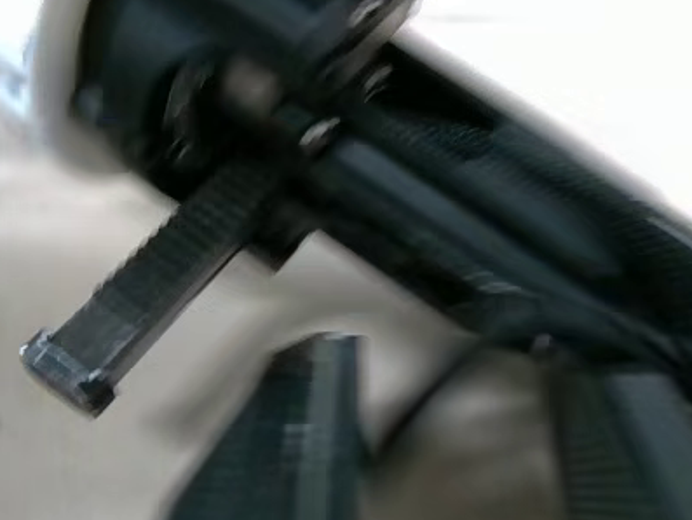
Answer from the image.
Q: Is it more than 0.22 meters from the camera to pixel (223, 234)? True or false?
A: False
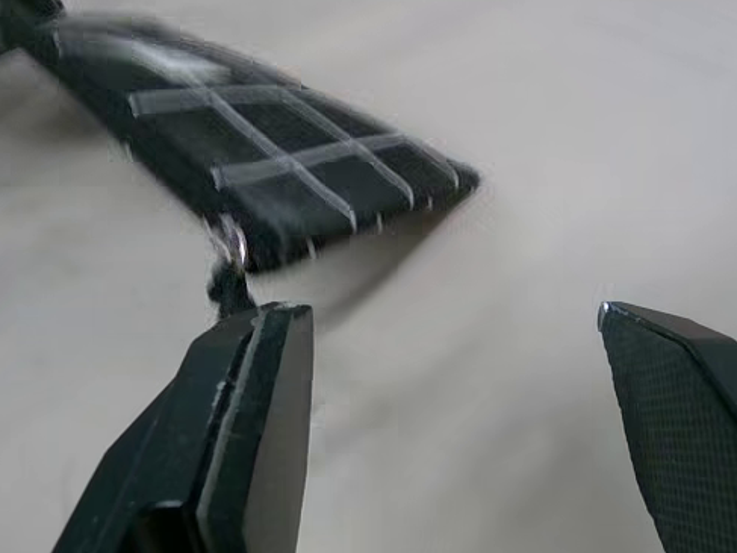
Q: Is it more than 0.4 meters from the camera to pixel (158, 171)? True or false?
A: False
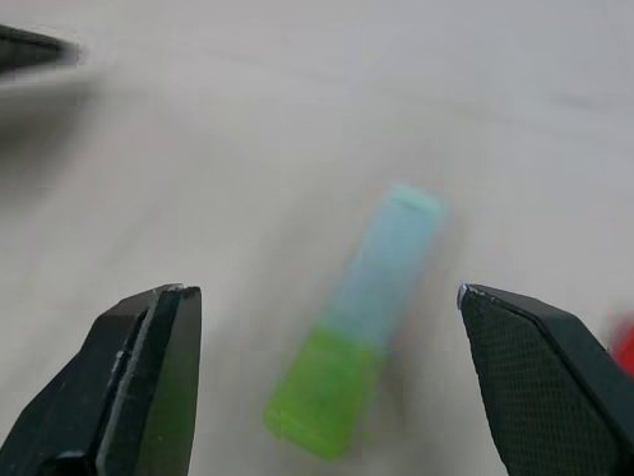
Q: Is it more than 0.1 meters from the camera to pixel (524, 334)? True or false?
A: False
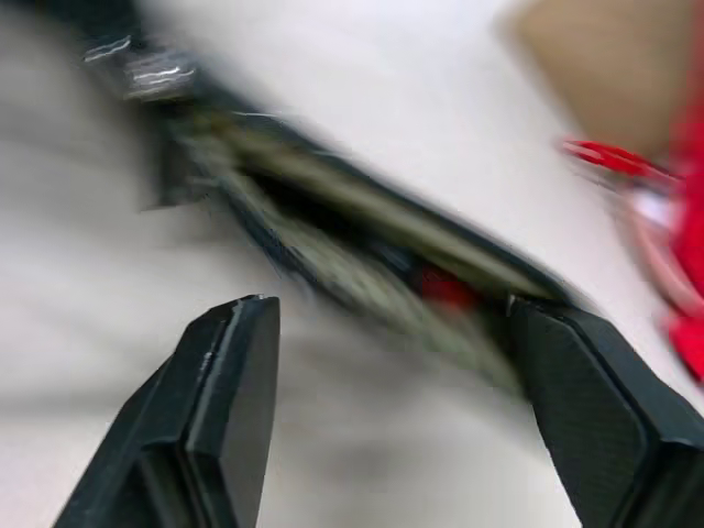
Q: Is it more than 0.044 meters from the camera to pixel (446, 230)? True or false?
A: True
